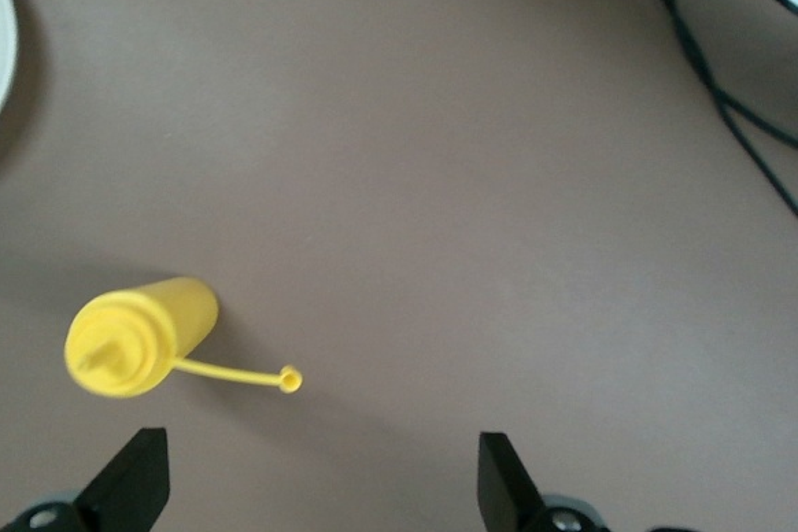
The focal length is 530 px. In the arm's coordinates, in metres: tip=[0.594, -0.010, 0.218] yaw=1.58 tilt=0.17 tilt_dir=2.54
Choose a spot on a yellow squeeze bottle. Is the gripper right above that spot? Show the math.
Yellow squeeze bottle: at (132, 336)
Spot straight below the gripper: (315, 340)
Offset right in the picture ≈ -0.081 m
Offset up in the picture ≈ 0.026 m
Picture right, in the arm's axes = (cos(yaw), sin(yaw)) = (cos(1.58), sin(1.58)) = (-0.009, 1.000)
Picture up, in the arm's axes = (-sin(yaw), cos(yaw)) = (-1.000, -0.009)
Move = offset right × picture right + offset up × picture up = -0.081 × (-0.009, 1.000) + 0.026 × (-1.000, -0.009) = (-0.025, -0.081) m
Goal = tip + move = (0.594, -0.010) + (-0.025, -0.081) = (0.569, -0.091) m
Length of the move = √((-0.025)² + (-0.081)²) = 0.085 m
Lined up (within 0.02 m)? 0.085 ≥ 0.02, so no
